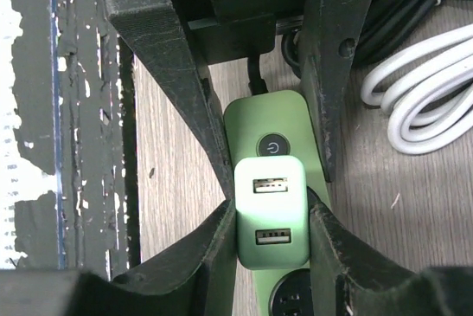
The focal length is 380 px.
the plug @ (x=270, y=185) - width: 1.0 in.
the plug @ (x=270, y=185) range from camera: 5.3 in.
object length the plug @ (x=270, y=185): 1.5 in.
